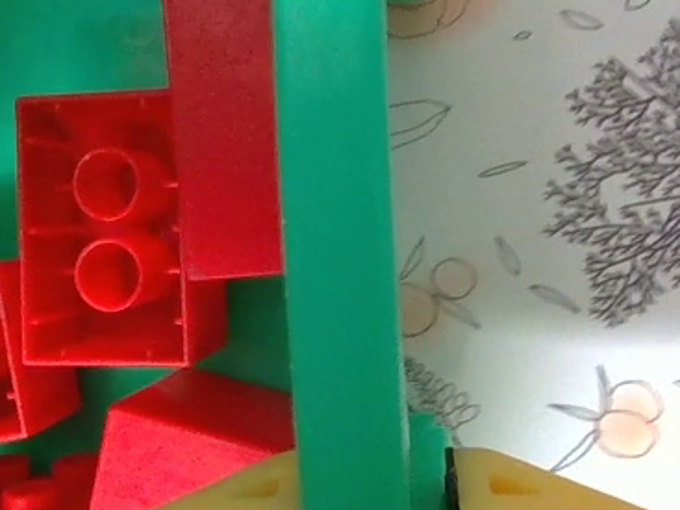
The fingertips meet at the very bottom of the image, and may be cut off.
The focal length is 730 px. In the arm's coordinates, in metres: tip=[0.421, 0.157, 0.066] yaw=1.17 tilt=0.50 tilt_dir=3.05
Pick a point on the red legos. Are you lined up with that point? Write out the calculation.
Red legos: at (102, 249)
Spot straight below the gripper: (385, 486)
Offset right in the picture ≈ -0.053 m
Offset up in the picture ≈ 0.031 m
Picture right, in the arm's axes = (cos(yaw), sin(yaw)) = (cos(1.17), sin(1.17)) = (0.390, 0.921)
Picture up, in the arm's axes = (-sin(yaw), cos(yaw)) = (-0.921, 0.390)
Move = offset right × picture right + offset up × picture up = -0.053 × (0.390, 0.921) + 0.031 × (-0.921, 0.390) = (-0.049, -0.037) m
Goal = tip + move = (0.421, 0.157) + (-0.049, -0.037) = (0.372, 0.120) m
Distance to move = √((-0.049)² + (-0.037)²) = 0.061 m
Lined up (within 0.02 m)? 0.061 ≥ 0.02, so no
